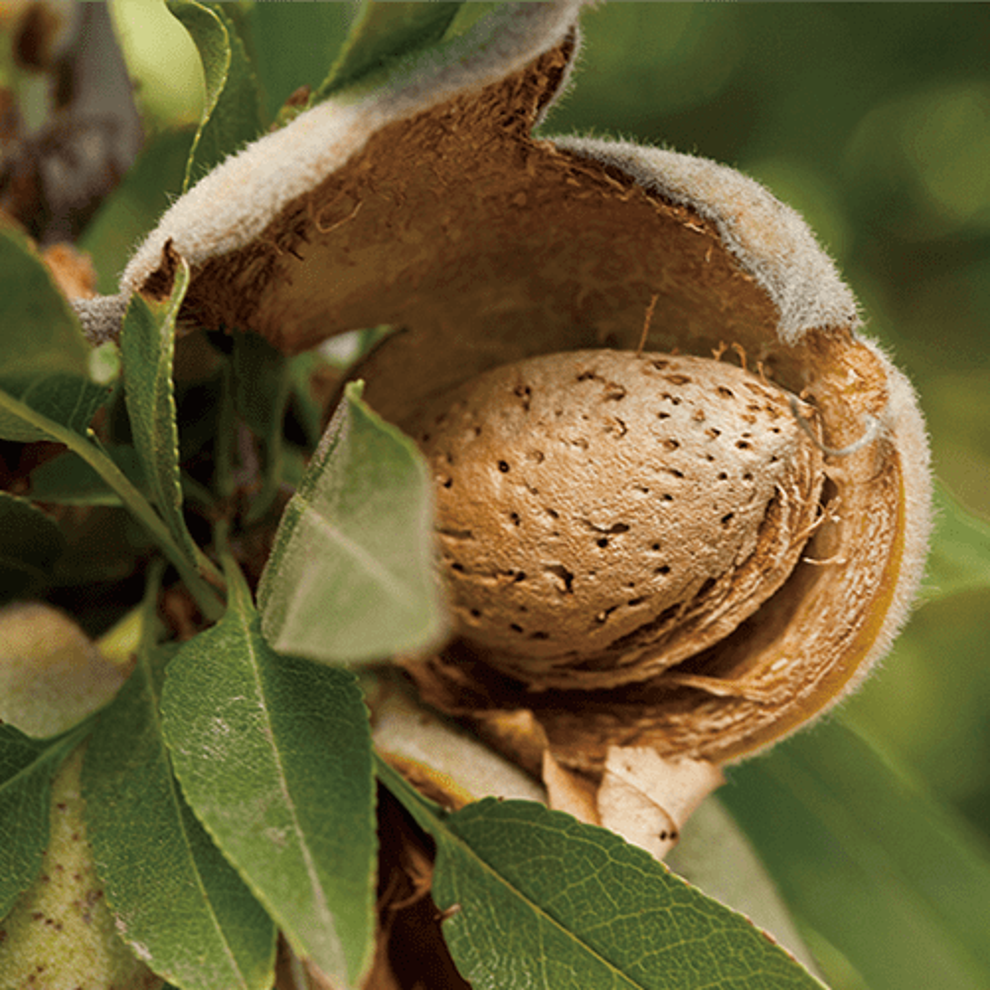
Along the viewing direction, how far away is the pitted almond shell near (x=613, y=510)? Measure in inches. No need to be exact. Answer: 3 inches
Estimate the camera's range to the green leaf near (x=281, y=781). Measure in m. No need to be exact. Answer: 0.07 metres
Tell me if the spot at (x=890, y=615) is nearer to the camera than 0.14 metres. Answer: yep
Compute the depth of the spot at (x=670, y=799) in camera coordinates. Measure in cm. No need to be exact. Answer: 9 centimetres
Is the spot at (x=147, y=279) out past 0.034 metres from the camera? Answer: yep
